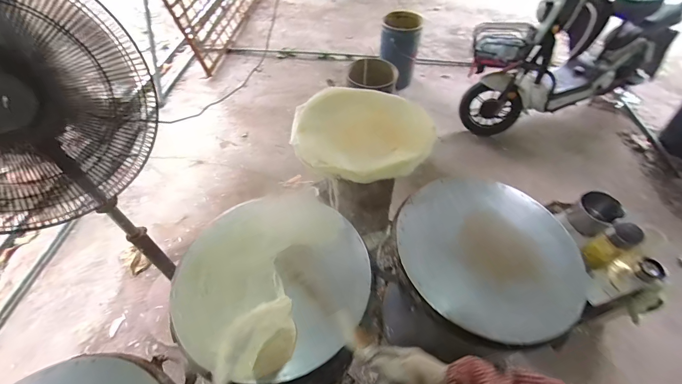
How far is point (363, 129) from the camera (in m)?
0.818
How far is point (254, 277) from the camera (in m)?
0.605
